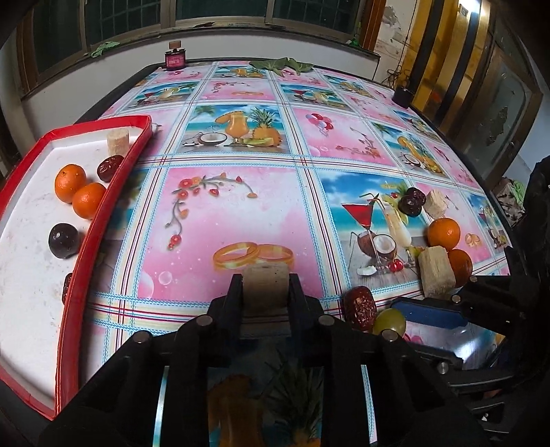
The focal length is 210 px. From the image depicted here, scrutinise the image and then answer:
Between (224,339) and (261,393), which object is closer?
(224,339)

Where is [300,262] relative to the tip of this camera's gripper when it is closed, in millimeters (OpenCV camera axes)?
(25, -9, 14)

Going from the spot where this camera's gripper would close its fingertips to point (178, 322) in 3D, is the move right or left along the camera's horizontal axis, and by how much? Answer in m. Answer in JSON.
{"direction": "left", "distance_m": 0.052}

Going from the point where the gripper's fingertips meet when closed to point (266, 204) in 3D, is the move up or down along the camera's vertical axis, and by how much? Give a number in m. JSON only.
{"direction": "up", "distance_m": 0.052}

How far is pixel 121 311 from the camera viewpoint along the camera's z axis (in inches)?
4.24

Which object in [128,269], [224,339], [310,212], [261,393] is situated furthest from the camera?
[310,212]

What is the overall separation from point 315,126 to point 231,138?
11.7 cm

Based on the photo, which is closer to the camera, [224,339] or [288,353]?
[224,339]

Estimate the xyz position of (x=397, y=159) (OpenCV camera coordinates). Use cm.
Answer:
(19.1, -9.4, 25.0)

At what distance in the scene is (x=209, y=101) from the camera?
0.285m

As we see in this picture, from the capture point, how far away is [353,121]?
0.297 metres

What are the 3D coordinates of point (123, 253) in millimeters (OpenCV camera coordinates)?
(-105, 21, 132)

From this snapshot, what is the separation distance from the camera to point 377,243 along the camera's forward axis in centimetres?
16.1

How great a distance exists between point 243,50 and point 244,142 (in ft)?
3.925

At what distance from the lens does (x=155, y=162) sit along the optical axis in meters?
0.192

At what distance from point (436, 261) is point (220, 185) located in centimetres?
19.5

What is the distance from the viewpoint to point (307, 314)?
0.083 m

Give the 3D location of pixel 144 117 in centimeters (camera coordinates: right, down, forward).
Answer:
(-14.0, -12.6, 19.5)

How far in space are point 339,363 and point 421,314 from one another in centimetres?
9.3

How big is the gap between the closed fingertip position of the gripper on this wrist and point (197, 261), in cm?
4.6

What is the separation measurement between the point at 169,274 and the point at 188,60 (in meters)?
0.686

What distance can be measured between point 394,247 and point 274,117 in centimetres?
22.5

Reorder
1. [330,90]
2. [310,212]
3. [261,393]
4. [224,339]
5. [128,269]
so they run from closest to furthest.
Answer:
[224,339], [261,393], [128,269], [310,212], [330,90]

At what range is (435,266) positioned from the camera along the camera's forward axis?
0.125 metres

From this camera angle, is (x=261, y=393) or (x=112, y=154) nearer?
(x=261, y=393)

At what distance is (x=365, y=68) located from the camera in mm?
1060

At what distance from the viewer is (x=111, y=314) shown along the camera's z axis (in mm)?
105
